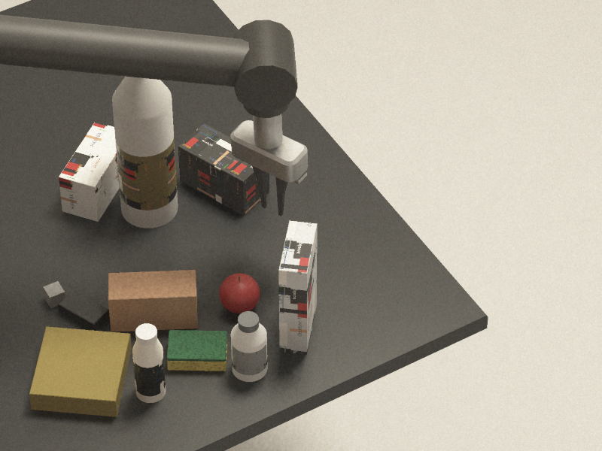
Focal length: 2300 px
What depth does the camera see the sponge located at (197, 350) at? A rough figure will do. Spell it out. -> Three hundred thirty-three centimetres
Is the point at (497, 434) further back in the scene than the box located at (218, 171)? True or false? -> True
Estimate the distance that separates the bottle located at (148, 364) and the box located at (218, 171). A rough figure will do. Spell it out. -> Forty-one centimetres
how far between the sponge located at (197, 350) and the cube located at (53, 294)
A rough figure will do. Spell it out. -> Twenty-four centimetres
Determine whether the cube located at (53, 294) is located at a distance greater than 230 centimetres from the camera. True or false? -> True
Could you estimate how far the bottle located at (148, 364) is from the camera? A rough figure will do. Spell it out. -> Three hundred twenty-three centimetres
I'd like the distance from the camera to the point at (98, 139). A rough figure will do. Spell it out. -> Three hundred fifty-six centimetres
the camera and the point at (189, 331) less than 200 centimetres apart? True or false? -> False
